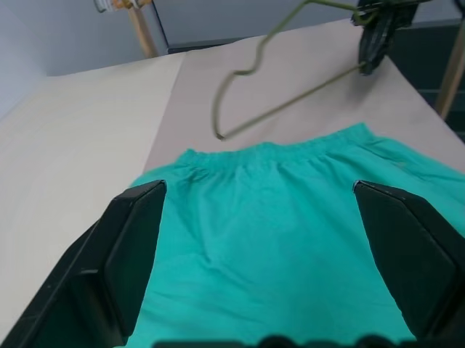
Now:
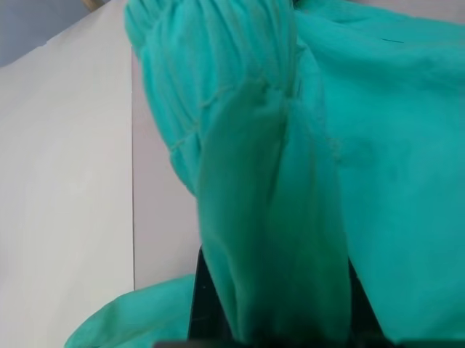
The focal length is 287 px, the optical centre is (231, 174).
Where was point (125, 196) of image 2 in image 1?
hidden
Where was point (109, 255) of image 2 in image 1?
hidden
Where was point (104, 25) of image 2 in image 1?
[155, 73]
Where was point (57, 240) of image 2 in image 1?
[44, 237]
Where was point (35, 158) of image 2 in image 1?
[53, 160]
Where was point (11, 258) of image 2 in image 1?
out of view
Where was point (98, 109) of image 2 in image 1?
[125, 137]
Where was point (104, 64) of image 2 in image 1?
[143, 104]
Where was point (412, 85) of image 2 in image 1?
hidden
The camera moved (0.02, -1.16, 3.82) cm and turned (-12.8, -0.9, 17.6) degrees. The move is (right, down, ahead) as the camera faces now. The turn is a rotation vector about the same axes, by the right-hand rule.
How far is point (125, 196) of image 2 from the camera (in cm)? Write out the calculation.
Match in image 1: hidden, so can't triangulate
Depth ≈ 29.7 cm
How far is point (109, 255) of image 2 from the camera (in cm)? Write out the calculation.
Match in image 1: hidden, so can't triangulate
Depth ≈ 26.9 cm
